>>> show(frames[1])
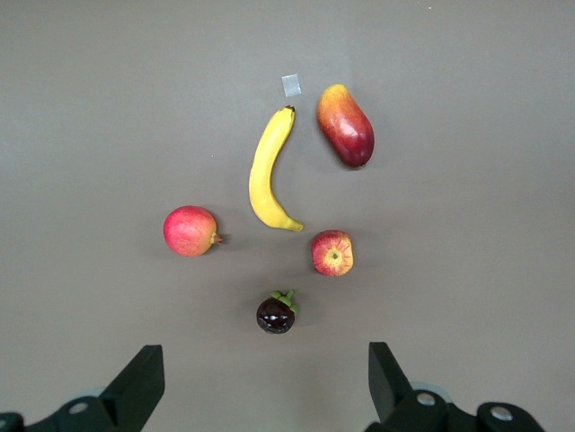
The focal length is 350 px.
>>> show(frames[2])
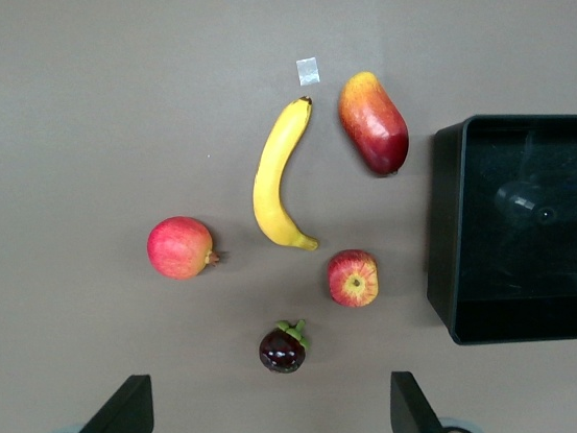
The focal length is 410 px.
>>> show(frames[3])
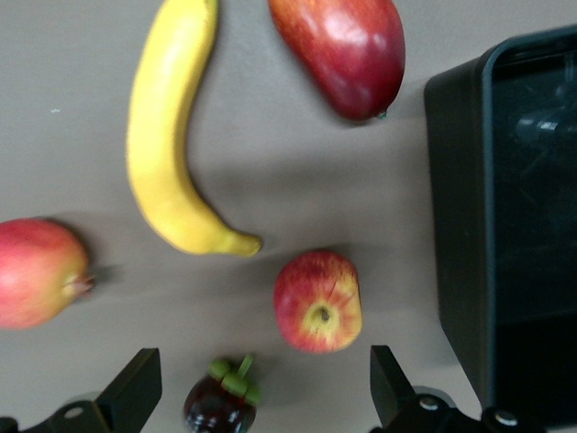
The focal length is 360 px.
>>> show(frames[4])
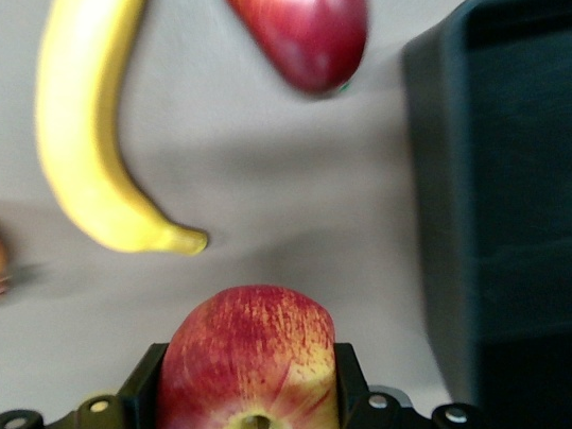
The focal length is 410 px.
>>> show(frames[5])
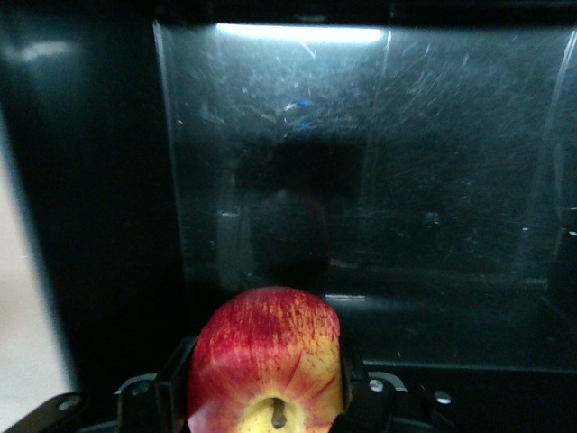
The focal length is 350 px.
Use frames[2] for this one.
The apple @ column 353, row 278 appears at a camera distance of 48.1 cm.
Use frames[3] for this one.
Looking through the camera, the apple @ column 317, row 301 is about 24.1 cm away.
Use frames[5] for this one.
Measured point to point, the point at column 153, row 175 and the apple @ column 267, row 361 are 10.9 cm apart.
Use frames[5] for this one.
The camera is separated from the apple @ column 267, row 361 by 13.0 cm.
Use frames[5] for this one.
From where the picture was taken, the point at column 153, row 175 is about 17.8 cm away.
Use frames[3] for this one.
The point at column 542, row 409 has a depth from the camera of 23.5 cm.
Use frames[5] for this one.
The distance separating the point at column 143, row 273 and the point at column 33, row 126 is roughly 8.9 cm.
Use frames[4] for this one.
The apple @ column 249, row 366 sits 13.2 cm from the camera.
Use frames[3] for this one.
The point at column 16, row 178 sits 27.5 cm from the camera.
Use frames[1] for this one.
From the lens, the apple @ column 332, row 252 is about 51.0 cm away.
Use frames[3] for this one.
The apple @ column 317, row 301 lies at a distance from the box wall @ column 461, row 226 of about 10.6 cm.
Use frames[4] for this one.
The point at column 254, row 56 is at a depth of 24.4 cm.
